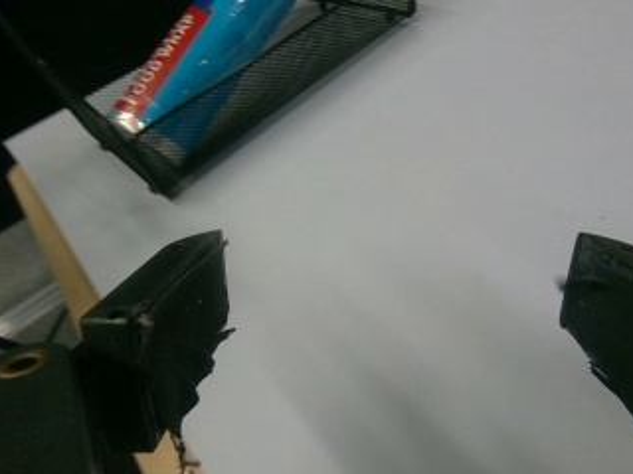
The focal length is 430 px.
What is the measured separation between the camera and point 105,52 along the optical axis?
1.534 feet

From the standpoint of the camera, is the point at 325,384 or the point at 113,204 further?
the point at 113,204

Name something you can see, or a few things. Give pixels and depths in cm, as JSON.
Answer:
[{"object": "box", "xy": [200, 50], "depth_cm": 31.8}]

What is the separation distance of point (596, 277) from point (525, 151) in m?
0.22

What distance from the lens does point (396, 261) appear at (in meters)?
0.25

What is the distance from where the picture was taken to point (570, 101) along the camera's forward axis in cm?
29.1

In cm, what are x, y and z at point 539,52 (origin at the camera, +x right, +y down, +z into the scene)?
(18.3, -15.3, 33.8)

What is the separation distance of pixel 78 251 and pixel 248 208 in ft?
0.44

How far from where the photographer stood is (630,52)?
1.007 ft

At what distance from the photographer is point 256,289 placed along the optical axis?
263 millimetres

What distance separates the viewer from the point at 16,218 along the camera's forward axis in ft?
4.16

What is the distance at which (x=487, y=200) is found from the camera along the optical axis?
0.26 m

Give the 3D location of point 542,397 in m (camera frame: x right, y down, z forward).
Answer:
(0.098, 0.070, 0.178)

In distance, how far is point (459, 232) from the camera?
24.6 centimetres

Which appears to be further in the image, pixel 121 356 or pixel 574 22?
pixel 574 22

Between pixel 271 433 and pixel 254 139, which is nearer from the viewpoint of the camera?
pixel 271 433

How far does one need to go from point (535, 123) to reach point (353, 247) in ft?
0.52

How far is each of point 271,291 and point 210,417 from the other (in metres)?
0.07
